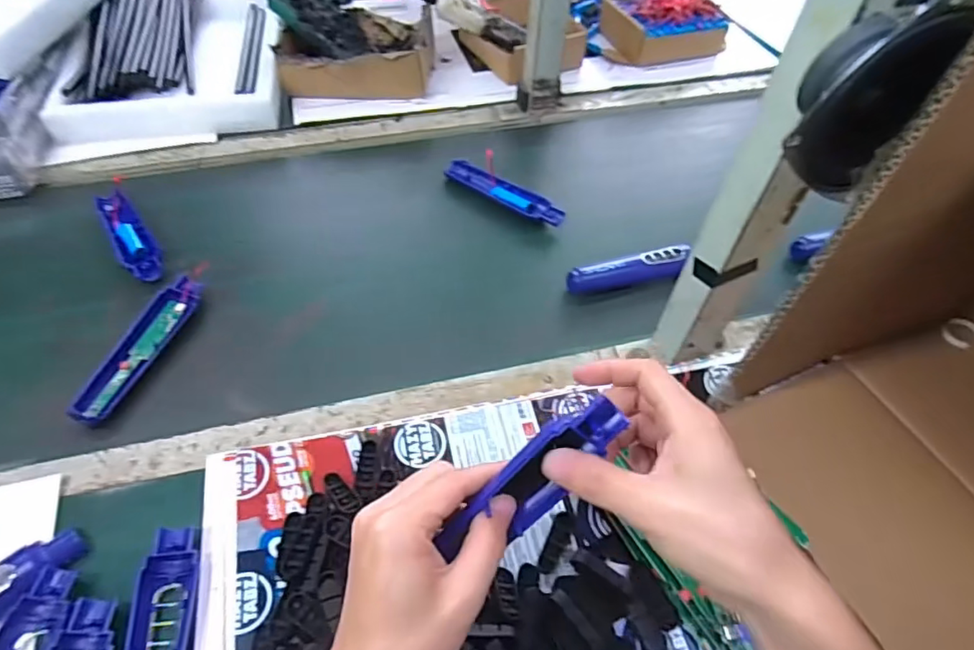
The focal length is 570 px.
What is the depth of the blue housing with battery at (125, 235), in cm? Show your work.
Edges: (110, 193), (155, 282)
Physical size ≈ 11.3 cm
Size in pixels = √((155 − 110)² + (282 − 193)²) = 100 px
Depth = focal length × physical size / size in pixels = 570 × 11.3 / 100 = 64.4 cm
